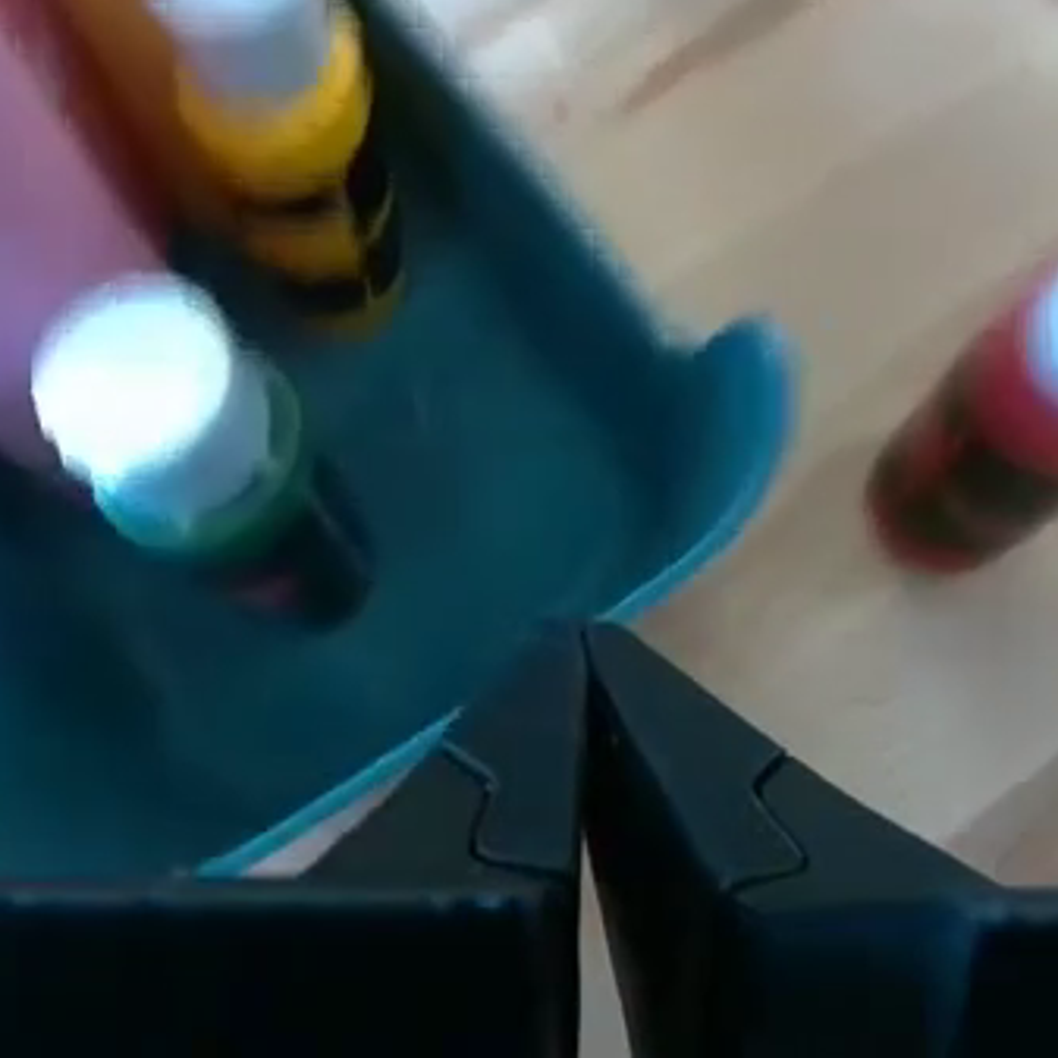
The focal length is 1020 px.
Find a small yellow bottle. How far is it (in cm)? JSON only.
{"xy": [268, 42], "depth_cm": 15.7}
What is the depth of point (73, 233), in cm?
15.2
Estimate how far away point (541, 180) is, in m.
0.197
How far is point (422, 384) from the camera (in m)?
0.241
